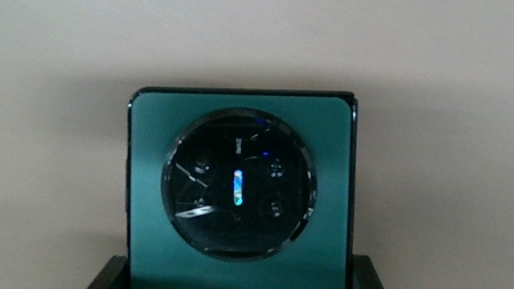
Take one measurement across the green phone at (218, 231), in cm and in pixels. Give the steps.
Actual size ≈ 6.8 cm
Opposite edges: (128, 231), (351, 231)
Size in pixels = 351 - 128 = 223 px
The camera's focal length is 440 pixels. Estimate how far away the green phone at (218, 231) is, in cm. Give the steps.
Depth = focal length × actual size / size in pixels = 440 × 6.8 / 223 = 13.4 cm
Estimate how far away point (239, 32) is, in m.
0.181
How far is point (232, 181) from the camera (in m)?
0.131
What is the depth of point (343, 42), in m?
0.184
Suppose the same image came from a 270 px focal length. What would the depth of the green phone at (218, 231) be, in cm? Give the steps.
Depth = focal length × actual size / size in pixels = 270 × 6.8 / 223 = 8.2 cm
